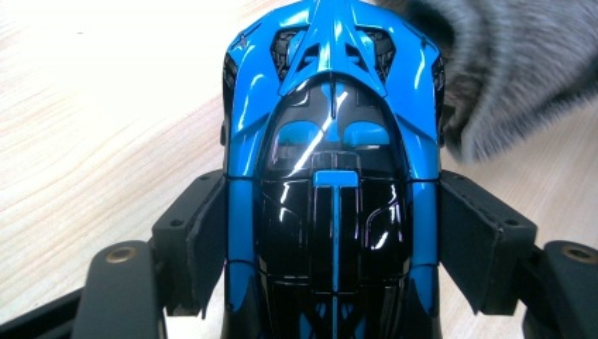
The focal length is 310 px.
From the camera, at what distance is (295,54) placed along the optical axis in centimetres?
8.2

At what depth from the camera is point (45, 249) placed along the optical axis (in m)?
0.156

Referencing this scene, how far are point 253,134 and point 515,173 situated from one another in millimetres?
202

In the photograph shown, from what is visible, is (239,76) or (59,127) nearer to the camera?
(239,76)

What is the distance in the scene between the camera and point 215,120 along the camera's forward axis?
0.204 m

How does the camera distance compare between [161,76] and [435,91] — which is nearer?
[435,91]

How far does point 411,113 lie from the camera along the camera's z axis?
0.079 metres

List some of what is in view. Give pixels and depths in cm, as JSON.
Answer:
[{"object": "toy car", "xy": [332, 175], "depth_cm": 7.3}, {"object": "grey cloth", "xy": [515, 64], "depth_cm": 12.2}]

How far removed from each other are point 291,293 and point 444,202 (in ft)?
0.146

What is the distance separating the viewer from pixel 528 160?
210 millimetres

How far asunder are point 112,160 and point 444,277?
0.204 metres

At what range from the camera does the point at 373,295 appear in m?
0.071

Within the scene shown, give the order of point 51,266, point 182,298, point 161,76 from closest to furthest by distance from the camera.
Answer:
1. point 182,298
2. point 51,266
3. point 161,76

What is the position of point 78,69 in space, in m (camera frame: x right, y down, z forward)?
(-0.156, -0.070, 0.215)

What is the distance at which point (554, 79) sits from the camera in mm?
127

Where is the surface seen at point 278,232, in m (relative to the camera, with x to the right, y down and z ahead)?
(-0.005, 0.015, 0.073)

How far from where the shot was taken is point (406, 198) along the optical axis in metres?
0.077

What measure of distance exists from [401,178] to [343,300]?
32 millimetres
